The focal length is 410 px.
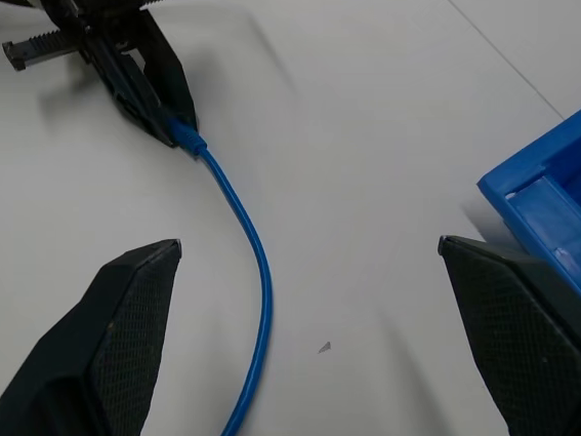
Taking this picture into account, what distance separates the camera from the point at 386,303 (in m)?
0.194

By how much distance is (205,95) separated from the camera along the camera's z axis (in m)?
0.258

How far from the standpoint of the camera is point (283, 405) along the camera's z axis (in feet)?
0.548

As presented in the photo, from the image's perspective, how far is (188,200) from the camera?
0.696ft

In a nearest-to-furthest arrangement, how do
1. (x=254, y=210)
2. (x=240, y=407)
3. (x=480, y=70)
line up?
(x=240, y=407) < (x=254, y=210) < (x=480, y=70)

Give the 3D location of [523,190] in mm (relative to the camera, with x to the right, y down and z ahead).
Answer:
(103, -12, 184)

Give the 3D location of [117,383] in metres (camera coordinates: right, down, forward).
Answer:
(-0.028, 0.027, 0.064)

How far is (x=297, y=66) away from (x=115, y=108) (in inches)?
5.06

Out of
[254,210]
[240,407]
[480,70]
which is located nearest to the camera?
[240,407]

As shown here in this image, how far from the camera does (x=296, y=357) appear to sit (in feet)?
0.576

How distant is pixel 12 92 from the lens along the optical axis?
23.5 cm

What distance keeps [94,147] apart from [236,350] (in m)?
0.139

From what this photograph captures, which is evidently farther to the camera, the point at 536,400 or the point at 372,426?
the point at 372,426

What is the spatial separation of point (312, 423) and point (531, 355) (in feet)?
0.388

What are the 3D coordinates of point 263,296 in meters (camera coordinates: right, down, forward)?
(-0.012, 0.037, 0.187)

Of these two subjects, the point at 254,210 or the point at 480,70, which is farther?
the point at 480,70

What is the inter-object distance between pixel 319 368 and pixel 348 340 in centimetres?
1.9

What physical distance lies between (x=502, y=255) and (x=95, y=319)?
2.99 inches

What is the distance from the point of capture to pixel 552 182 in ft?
0.601

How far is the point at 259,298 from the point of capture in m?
0.191

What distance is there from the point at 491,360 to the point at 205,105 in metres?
0.219

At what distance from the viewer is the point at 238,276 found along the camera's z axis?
0.195m
